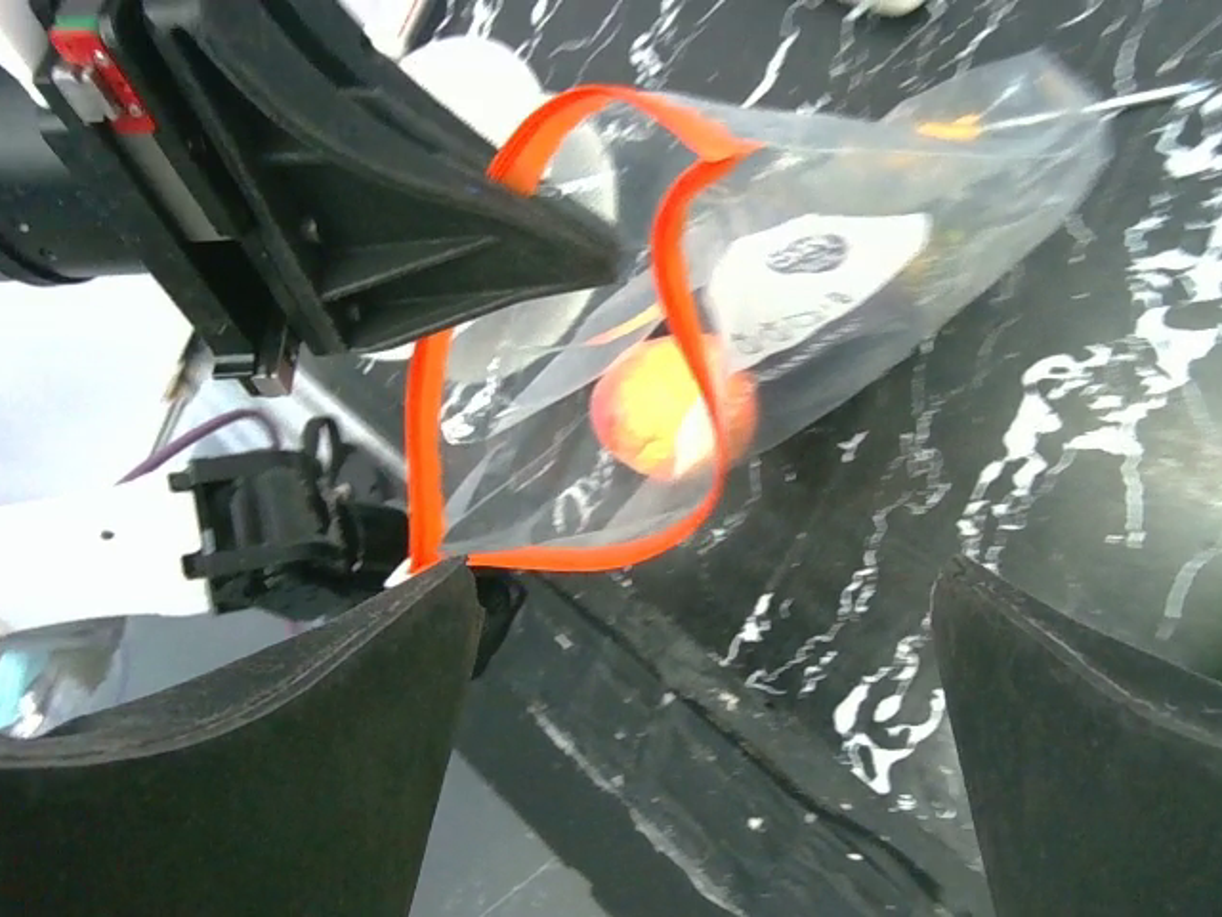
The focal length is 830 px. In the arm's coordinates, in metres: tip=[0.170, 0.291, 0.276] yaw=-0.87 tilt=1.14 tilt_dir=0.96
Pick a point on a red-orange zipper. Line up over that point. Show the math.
Red-orange zipper: pixel (665, 249)
Spot straight below the gripper: (983, 606)
Offset right in the picture ≈ -0.015 m
Offset up in the picture ≈ 0.072 m
Picture right, in the arm's axes = (cos(yaw), sin(yaw)) = (cos(-0.87), sin(-0.87)) = (0.645, -0.764)
Picture up, in the arm's axes = (-sin(yaw), cos(yaw)) = (0.764, 0.645)
Move = offset right × picture right + offset up × picture up = -0.015 × (0.645, -0.764) + 0.072 × (0.764, 0.645) = (0.045, 0.058) m
Goal = tip + move = (0.170, 0.291) + (0.045, 0.058) = (0.215, 0.349) m
Length of the move = √(0.045² + 0.058²) = 0.073 m
Lined up before the move (within 0.02 m)? 0.073 ≥ 0.02, so no
